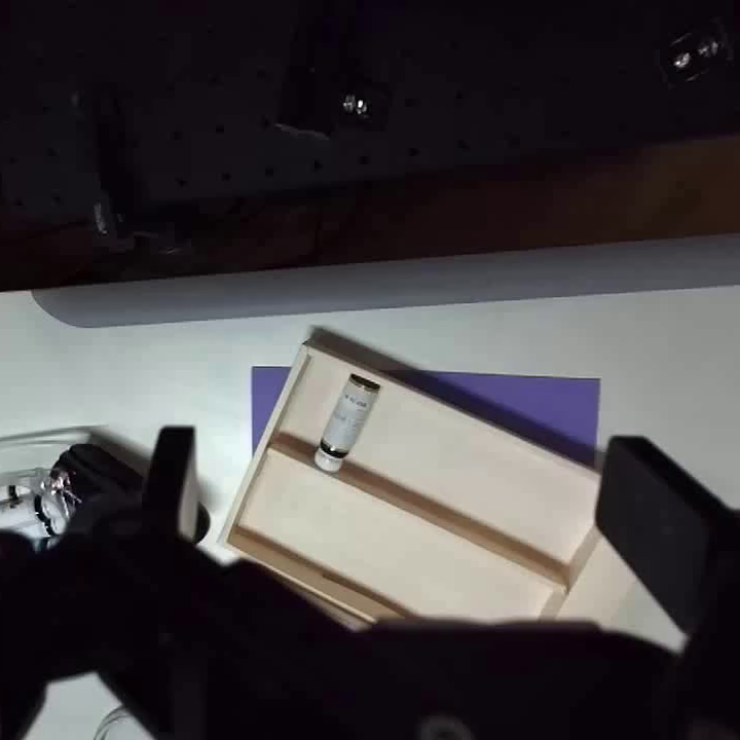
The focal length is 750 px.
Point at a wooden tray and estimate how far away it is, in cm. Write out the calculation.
Location: (442, 532)
Endpoints: (258, 448), (612, 612)
Size in pixels = √((612 − 258)² + (612 − 448)²) = 390 px
Actual size ≈ 28.9 cm
Distance from the camera = focal length × actual size ÷ size in pixels = 750 × 28.9 ÷ 390 = 55.6 cm
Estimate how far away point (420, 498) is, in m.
0.582
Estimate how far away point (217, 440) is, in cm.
61.7
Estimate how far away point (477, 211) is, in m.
1.273
